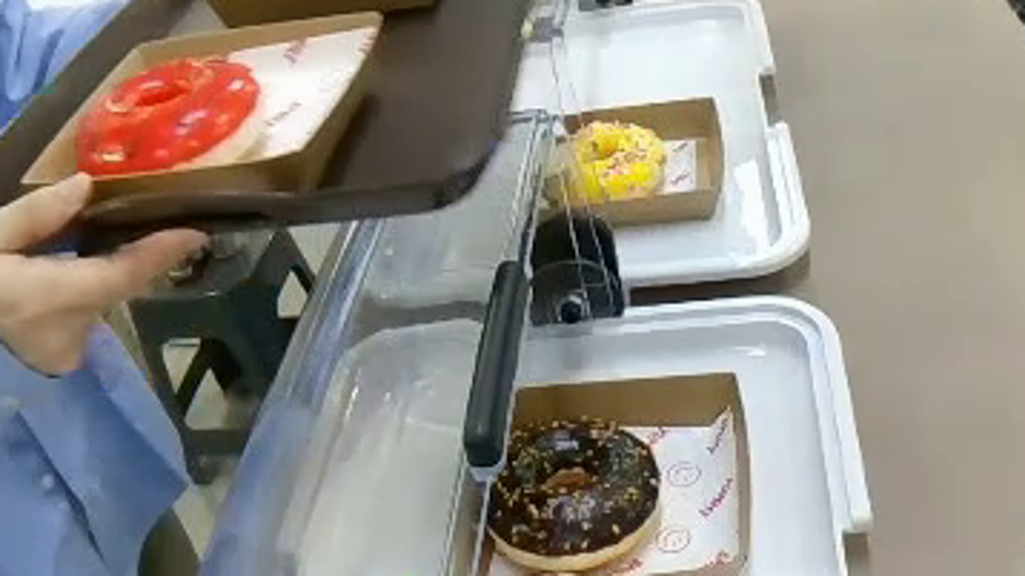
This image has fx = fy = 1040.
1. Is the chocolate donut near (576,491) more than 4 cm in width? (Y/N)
Y
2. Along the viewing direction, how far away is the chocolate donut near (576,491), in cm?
About 51.6 cm
